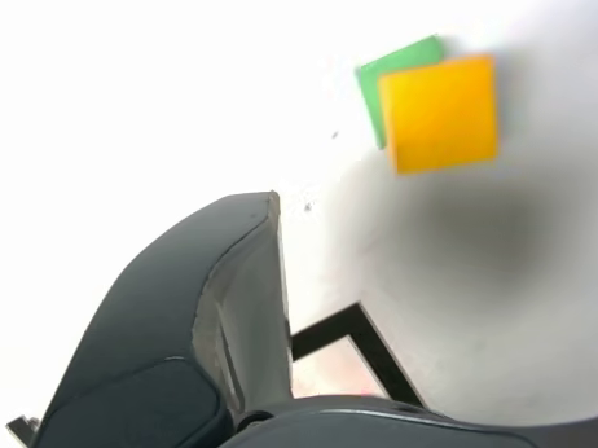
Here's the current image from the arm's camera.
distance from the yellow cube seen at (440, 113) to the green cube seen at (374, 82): 3.6 cm
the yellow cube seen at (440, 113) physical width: 4.6 cm
